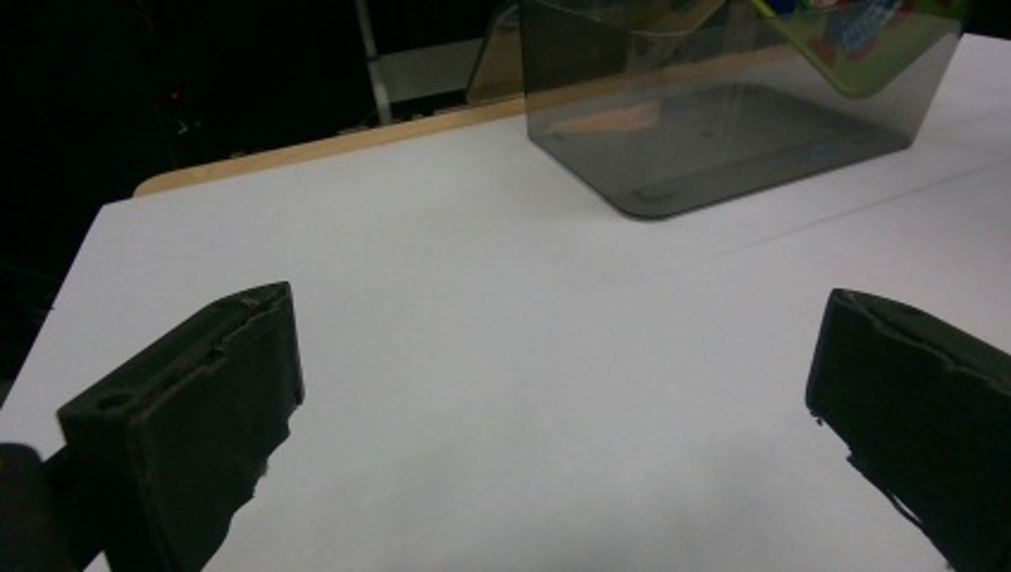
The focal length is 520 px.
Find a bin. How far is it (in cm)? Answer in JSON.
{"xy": [716, 153], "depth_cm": 27.9}
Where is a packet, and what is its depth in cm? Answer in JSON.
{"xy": [871, 41], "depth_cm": 27.7}
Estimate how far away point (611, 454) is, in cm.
17.9
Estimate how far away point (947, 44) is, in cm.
30.2
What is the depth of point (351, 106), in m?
1.63
